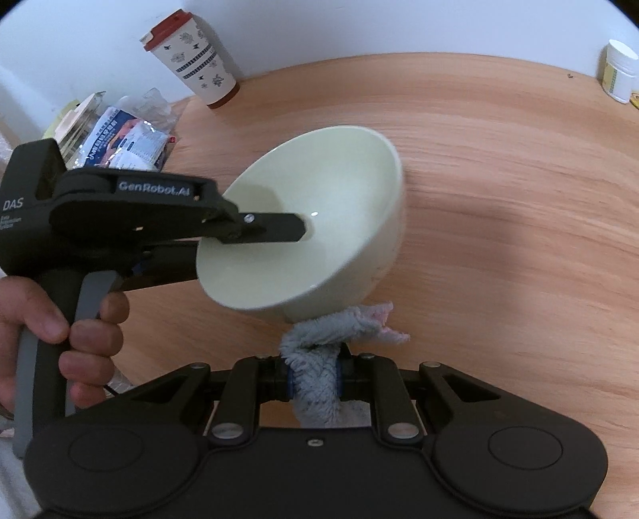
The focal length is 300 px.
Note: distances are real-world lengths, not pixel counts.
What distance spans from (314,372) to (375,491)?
0.064 m

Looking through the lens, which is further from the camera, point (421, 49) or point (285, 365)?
point (421, 49)

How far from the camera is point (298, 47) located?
32.8 centimetres

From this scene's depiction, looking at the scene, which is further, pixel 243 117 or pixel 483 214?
pixel 243 117

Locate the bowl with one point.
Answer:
(319, 222)

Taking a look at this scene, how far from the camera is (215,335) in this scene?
0.240m

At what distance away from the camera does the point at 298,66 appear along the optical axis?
1.180 ft

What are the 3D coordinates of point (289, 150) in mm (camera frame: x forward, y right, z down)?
(175, -21, -80)

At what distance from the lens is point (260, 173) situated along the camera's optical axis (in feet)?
0.593

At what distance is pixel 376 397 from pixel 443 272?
13.2 centimetres

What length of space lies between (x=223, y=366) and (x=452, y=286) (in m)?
0.183

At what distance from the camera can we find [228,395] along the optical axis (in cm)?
7.0

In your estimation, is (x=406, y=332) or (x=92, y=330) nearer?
(x=92, y=330)

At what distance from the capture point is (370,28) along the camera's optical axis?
10.42 inches

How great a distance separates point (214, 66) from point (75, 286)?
0.401 meters

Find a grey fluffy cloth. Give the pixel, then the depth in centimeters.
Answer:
(327, 339), 11.0 centimeters

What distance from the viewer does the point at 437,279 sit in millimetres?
183

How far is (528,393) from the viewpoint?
13.4 centimetres

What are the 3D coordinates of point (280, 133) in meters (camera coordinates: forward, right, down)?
(0.306, -0.048, -0.163)
